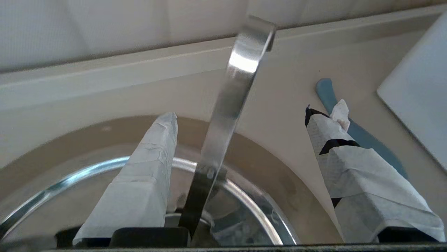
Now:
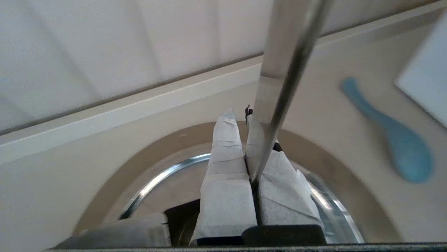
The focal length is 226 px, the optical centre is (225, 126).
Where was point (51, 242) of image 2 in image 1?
out of view
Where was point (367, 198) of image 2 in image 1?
[328, 231]
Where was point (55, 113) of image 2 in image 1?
out of view
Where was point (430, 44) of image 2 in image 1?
[423, 49]
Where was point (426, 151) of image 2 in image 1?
[403, 176]
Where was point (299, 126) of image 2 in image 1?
[259, 131]
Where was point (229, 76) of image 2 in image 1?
[179, 60]
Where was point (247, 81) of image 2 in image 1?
[203, 70]
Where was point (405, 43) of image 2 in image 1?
[392, 48]
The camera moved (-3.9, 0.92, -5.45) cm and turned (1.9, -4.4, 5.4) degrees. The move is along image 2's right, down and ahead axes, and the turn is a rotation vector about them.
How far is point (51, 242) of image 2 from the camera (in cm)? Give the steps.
In image 1: out of view, so can't triangulate
Estimated depth ~ 20.6 cm
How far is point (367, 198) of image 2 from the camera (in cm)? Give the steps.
In image 1: (328, 231)
Lens distortion: small
Corrected for the turn = (328, 231) rotated by (-1.9, 4.4, -5.4) degrees = (362, 233)
Parallax in y = 233 - 198 = 35 px
Pixels from centre = 233 - 126 = 107 px
Depth = (focal length * move down - pixels from centre * move ahead) / parallax = (226 * 0.92 - 107 * (-5.45)) / 35 = (207.92 - (-583.15)) / 35 = 791.07 / 35 = 22.6 cm
